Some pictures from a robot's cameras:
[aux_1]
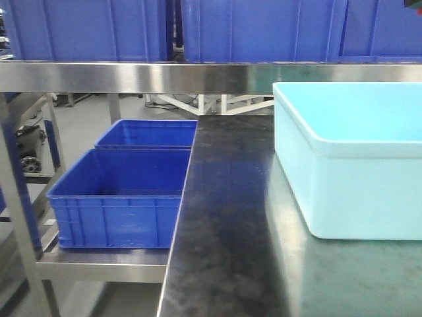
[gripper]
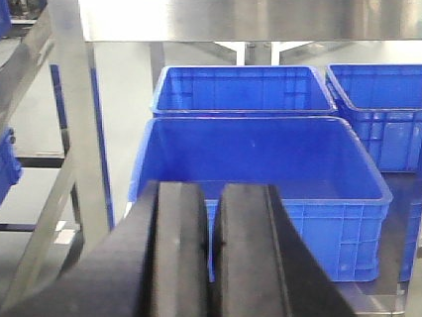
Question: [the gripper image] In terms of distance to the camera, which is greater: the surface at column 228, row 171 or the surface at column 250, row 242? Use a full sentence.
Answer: In terms of distance to the camera, between the surface at column 228, row 171 and the surface at column 250, row 242 the larger belongs to the surface at column 228, row 171.

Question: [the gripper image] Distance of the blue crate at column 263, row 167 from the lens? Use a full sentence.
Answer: Along the camera's viewing axis, the blue crate at column 263, row 167 is 1092 millimeters out.

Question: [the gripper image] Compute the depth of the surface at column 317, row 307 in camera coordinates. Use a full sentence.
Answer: The surface at column 317, row 307 lies at roughly 76 millimeters from the camera.

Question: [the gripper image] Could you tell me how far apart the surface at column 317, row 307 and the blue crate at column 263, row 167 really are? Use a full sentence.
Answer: Going straight from the surface at column 317, row 307 to the blue crate at column 263, row 167 covers 1021 millimeters.

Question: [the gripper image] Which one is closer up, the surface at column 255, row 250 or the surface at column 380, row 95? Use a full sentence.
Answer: Measured from the camera, the closer of the surface at column 255, row 250 and the surface at column 380, row 95 is the surface at column 255, row 250.

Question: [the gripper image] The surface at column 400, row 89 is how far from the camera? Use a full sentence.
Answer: The surface at column 400, row 89 sits 1316 millimeters from the camera.

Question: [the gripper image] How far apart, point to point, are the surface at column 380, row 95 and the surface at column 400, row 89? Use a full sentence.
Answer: In the real scene, the surface at column 380, row 95 and the surface at column 400, row 89 are separated by 52 millimeters, point to point.

